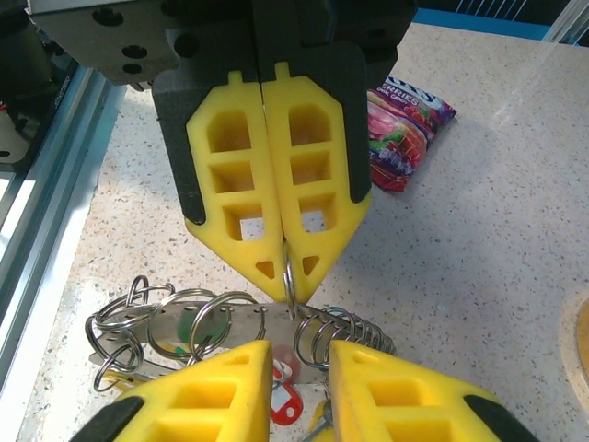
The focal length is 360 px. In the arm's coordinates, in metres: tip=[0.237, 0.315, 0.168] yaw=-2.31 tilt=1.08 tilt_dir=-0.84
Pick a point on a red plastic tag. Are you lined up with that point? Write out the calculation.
Red plastic tag: pixel (285, 406)
Spot straight below the gripper: (253, 424)
Gap right in the image ≈ 0.020 m
Gap up in the image ≈ 0.011 m
Image right, in the arm's axes = (cos(yaw), sin(yaw)) = (cos(-2.31), sin(-2.31)) = (-0.674, -0.739)
Image up, in the arm's axes = (-sin(yaw), cos(yaw)) = (0.739, -0.674)
Move = gap right × image right + gap up × image up = 0.020 × (-0.674, -0.739) + 0.011 × (0.739, -0.674) = (-0.005, -0.022) m
New position = tip + move = (0.237, 0.315) + (-0.005, -0.022) = (0.232, 0.293) m
Distance to move = √((-0.005)² + (-0.022)²) = 0.023 m
Lined up (within 0.02 m)? 0.023 ≥ 0.02, so no
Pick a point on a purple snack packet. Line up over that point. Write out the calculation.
Purple snack packet: pixel (405, 128)
Spot straight below the gripper: (253, 424)
Gap right in the image ≈ 0.130 m
Gap up in the image ≈ 0.257 m
Image right, in the arm's axes = (cos(yaw), sin(yaw)) = (cos(-2.31), sin(-2.31)) = (-0.674, -0.739)
Image up, in the arm's axes = (-sin(yaw), cos(yaw)) = (0.739, -0.674)
Move = gap right × image right + gap up × image up = 0.130 × (-0.674, -0.739) + 0.257 × (0.739, -0.674) = (0.102, -0.269) m
New position = tip + move = (0.237, 0.315) + (0.102, -0.269) = (0.339, 0.046) m
Distance to move = √(0.102² + (-0.269)²) = 0.288 m
Lined up already (within 0.02 m)? 0.288 ≥ 0.02, so no
